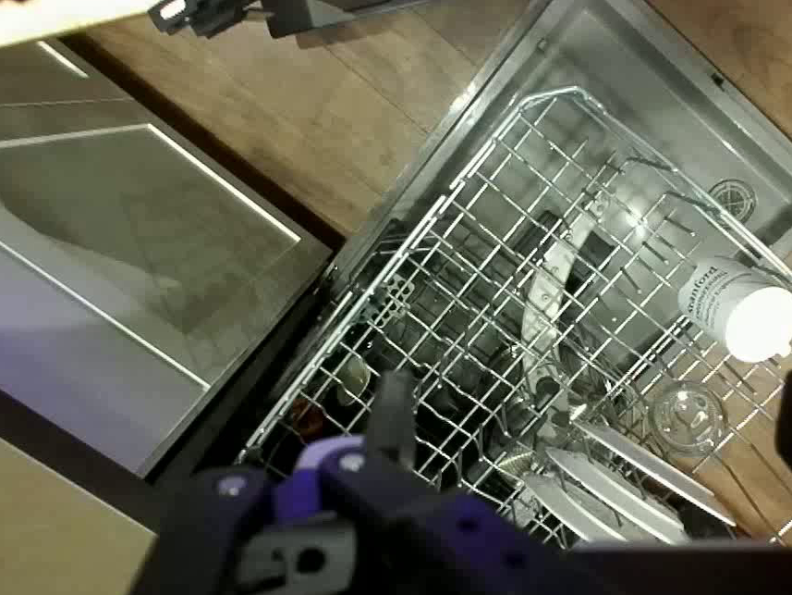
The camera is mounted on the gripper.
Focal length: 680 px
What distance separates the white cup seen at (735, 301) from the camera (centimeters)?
66.5 cm

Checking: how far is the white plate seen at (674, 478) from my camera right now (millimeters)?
657 mm

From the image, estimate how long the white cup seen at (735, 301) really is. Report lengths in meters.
0.118 m

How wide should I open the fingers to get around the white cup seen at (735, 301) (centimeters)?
8.0 cm

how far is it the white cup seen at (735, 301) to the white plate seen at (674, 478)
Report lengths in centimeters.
18.3 cm

